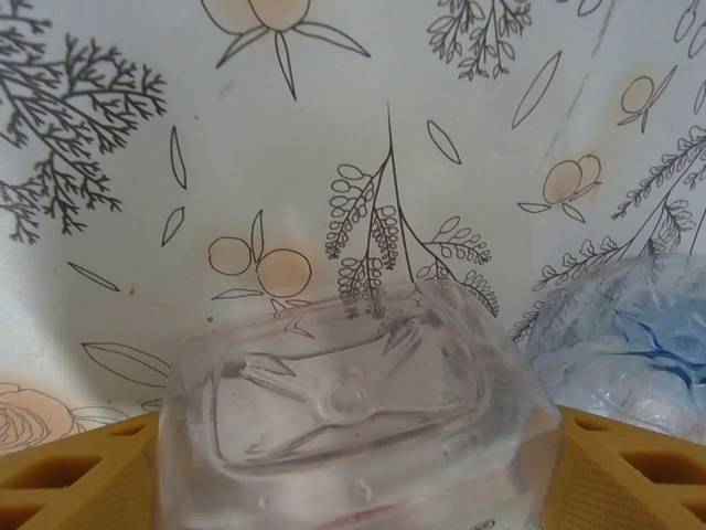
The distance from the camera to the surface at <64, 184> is 2.6 inches.
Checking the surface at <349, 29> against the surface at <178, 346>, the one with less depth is the surface at <349, 29>.
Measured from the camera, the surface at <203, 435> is 2.8 inches away.
